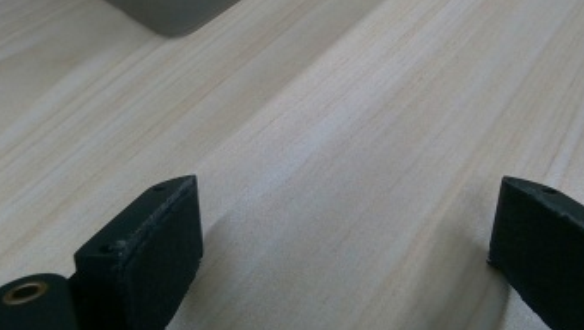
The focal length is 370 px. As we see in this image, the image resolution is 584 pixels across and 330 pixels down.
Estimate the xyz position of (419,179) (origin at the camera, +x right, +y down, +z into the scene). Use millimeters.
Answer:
(40, 5, 113)

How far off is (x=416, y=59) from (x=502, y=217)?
0.076 m

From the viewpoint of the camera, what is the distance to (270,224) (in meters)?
0.109

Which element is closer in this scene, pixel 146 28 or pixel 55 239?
pixel 55 239

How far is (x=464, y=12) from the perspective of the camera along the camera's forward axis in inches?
5.83

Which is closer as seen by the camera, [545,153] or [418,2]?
[545,153]

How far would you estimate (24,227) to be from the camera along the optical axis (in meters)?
0.112

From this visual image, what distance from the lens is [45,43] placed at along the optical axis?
0.488 feet

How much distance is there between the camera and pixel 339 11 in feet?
0.497

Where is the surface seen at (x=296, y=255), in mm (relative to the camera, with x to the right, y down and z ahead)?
(1, 25, 104)

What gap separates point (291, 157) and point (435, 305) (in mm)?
60

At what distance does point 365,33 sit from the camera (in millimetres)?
145

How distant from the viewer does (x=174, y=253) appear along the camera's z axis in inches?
3.01

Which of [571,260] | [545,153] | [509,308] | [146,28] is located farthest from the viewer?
[146,28]

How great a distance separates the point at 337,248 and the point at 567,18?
0.443 feet

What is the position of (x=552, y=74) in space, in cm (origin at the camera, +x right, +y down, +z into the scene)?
(9.5, -3.3, 13.1)

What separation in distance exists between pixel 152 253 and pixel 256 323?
41 millimetres

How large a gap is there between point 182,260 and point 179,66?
84 millimetres

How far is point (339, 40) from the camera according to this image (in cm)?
14.3

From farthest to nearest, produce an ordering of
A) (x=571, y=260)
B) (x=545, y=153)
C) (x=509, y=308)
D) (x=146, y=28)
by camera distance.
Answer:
(x=146, y=28)
(x=545, y=153)
(x=509, y=308)
(x=571, y=260)

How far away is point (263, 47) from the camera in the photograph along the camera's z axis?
0.143m

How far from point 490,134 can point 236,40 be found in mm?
98

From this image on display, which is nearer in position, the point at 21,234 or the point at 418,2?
the point at 21,234
